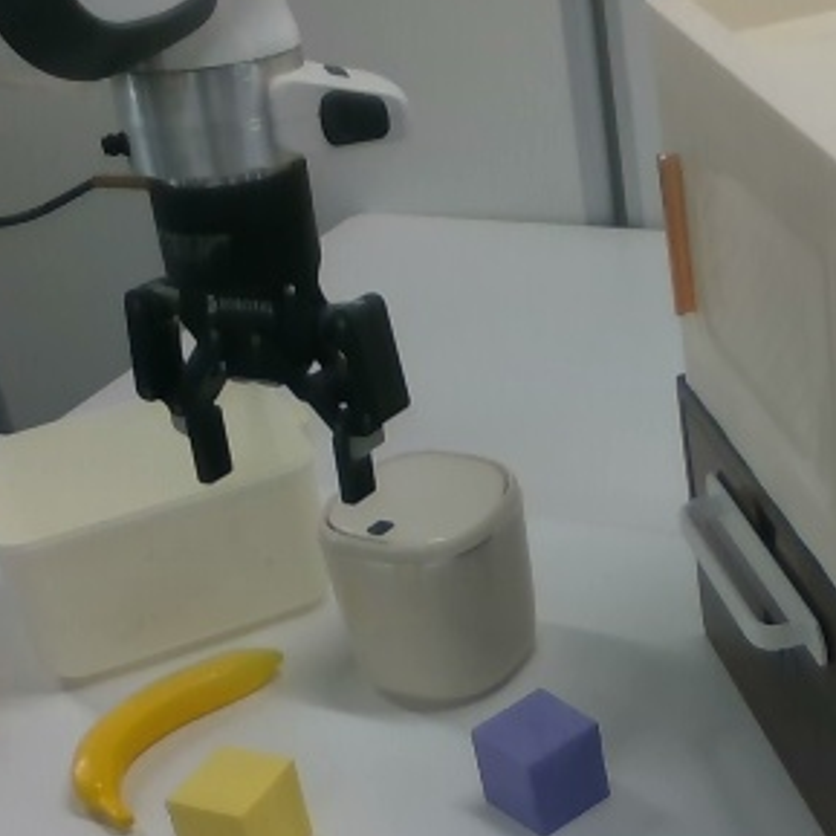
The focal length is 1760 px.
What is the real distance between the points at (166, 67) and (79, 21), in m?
0.09
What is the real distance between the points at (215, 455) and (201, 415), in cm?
2.4
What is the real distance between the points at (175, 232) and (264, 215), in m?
0.04
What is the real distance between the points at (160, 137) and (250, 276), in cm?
7.3
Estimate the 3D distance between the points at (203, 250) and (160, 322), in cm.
8.4
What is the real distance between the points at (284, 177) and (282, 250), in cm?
3.6
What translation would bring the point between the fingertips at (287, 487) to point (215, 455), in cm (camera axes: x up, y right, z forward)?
1.8, -4.0, 1.3
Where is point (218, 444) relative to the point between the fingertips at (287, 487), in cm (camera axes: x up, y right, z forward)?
2.4, -3.9, 1.4
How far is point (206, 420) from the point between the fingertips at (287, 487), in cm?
5.5
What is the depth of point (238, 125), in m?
0.78
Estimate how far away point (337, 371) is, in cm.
85.9
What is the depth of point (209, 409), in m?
0.91
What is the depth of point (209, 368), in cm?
86.9
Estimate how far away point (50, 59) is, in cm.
69.5
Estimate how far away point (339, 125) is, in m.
0.80
